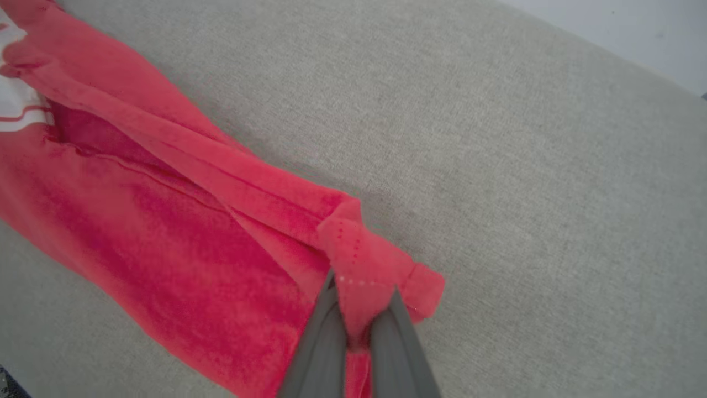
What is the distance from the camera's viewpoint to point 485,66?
0.226m

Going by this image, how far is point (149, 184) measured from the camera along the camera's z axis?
0.605ft

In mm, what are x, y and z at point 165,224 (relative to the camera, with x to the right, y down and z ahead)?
(-121, 18, 178)

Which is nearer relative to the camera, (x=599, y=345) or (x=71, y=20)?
(x=599, y=345)

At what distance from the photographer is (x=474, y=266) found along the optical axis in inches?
6.79

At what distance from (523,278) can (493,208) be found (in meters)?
0.047

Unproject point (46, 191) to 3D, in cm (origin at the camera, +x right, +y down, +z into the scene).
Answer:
(-21.8, -0.3, 18.7)

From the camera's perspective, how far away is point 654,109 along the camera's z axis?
22.4cm

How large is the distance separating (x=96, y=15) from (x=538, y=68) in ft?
1.312

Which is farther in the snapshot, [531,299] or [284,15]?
[284,15]

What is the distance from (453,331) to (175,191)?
198mm

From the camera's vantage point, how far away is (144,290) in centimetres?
16.7

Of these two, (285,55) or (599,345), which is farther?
(285,55)

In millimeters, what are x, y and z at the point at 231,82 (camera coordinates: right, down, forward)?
(-93, -88, 212)

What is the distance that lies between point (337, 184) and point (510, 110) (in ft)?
0.481

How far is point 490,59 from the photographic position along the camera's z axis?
22.8cm

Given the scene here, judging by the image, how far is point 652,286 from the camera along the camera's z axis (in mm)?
170

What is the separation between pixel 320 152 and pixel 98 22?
0.249m

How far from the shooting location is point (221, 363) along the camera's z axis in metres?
0.154

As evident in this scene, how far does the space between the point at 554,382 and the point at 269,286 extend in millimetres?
176

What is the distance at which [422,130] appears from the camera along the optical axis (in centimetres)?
20.2
